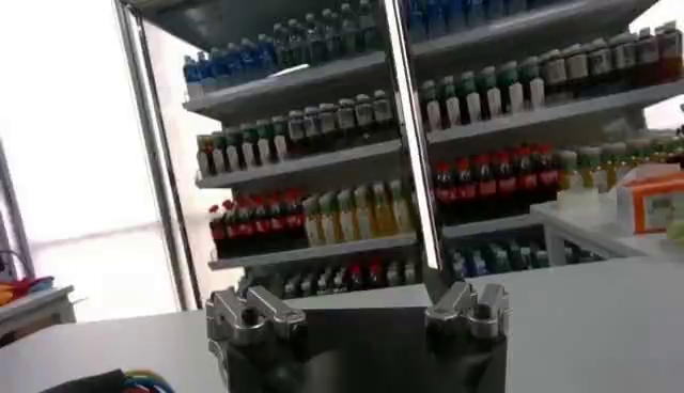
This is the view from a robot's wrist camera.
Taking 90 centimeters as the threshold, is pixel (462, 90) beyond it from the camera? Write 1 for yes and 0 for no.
1
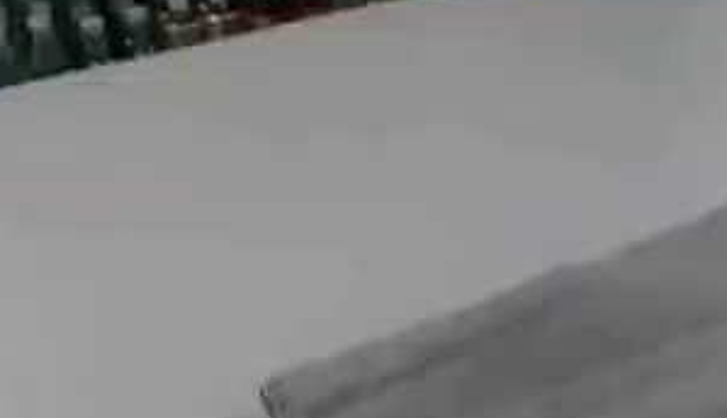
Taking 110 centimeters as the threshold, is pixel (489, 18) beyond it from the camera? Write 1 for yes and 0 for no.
0
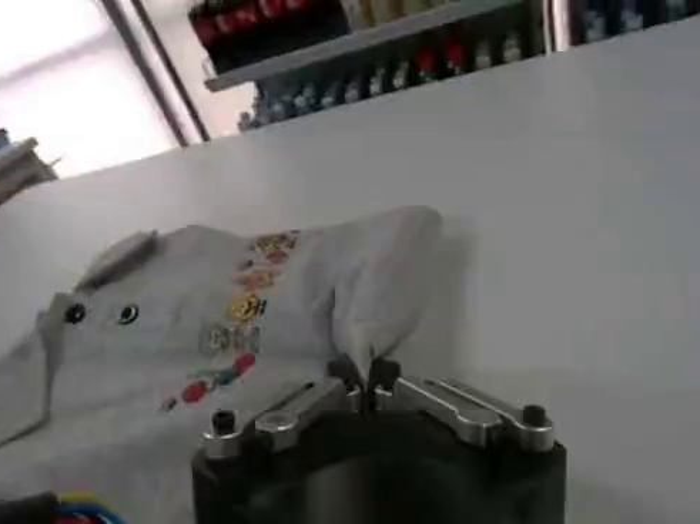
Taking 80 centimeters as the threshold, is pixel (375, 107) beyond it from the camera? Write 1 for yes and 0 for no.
0
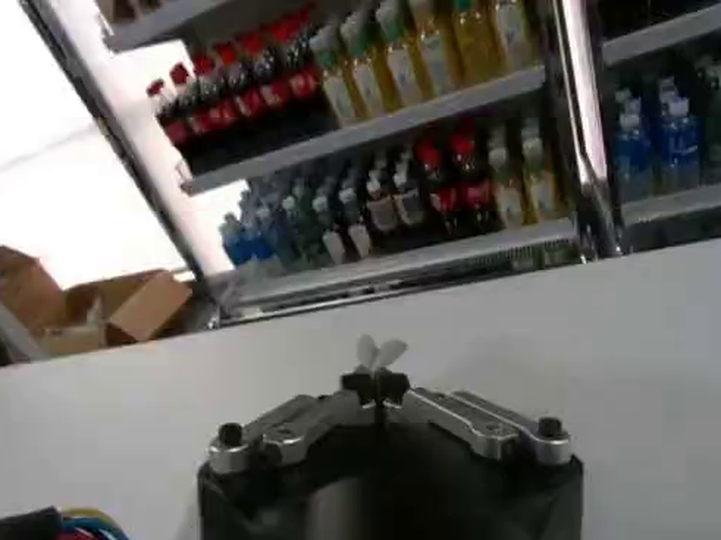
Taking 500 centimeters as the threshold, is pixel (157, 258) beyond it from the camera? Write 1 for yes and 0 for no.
0
